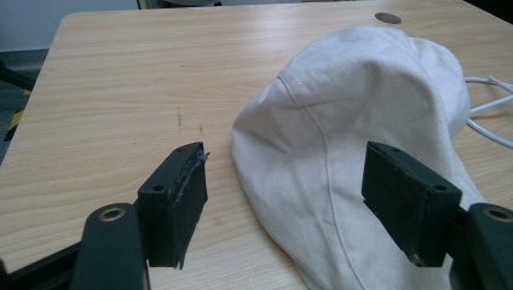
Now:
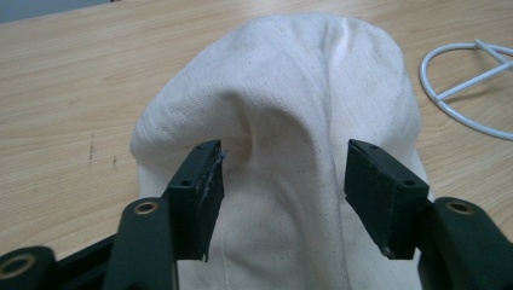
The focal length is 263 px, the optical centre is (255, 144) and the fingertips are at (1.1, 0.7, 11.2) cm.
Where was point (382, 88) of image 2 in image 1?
[448, 85]
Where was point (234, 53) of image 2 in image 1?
[355, 42]
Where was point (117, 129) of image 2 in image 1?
[200, 106]
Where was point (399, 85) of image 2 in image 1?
[461, 83]
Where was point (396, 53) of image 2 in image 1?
[456, 63]
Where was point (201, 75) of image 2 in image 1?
[335, 52]
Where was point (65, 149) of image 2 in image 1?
[156, 115]
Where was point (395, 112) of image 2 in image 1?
[458, 101]
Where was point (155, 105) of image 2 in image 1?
[297, 70]
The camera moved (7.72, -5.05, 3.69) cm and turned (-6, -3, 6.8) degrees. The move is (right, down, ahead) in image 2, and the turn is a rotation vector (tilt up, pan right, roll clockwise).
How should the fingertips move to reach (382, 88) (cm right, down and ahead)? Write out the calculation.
In image 1: (448, 85)
Lens distortion: small
Without the rotation = (448, 85) rotated by (6, 3, -6.8) degrees = (467, 27)
Parallax in x = 467 − 382 = 85 px
Pixels from centre = 467 − 255 = 212 px
Depth = (focal length × move right − pixels from centre × move ahead) / parallax = (263 × 7.72 − 212 × 3.69) / 85 = (2030.36 − 782.28) / 85 = 1248.08 / 85 = 14.7 cm
Right of the camera = (x − centre x) × depth / focal length = (382 − 255) × 14.7 / 263 = 7.1 cm
Down from the camera = (y − centre y) × depth / focal length = (88 − 144) × 14.7 / 263 = -3.1 cm
Offset = (right, down, depth) − fingertips = (7.1, -3.1, 14.7) − (1.1, 0.7, 11.2) = (6.0, -3.8, 3.5) cm
Would the fingertips close on that exact spot? no
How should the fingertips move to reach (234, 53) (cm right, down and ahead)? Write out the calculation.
In image 1: (355, 42)
Lens distortion: small
Without the rotation = (355, 42) rotated by (6, 3, -6.8) degrees = (361, -7)
Parallax in x = 361 − 234 = 127 px
Pixels from centre = 361 − 255 = 106 px
Depth = (focal length × move right − pixels from centre × move ahead) / parallax = (263 × 7.72 − 106 × 3.69) / 127 = (2030.36 − 391.14) / 127 = 1639.22 / 127 = 12.9 cm
Right of the camera = (x − centre x) × depth / focal length = (234 − 255) × 12.9 / 263 = -1.0 cm
Down from the camera = (y − centre y) × depth / focal length = (53 − 144) × 12.9 / 263 = -4.5 cm
Offset = (right, down, depth) − fingertips = (-1.0, -4.5, 12.9) − (1.1, 0.7, 11.2) = (-2.1, -5.2, 1.7) cm
Would the fingertips close on that exact spot? no
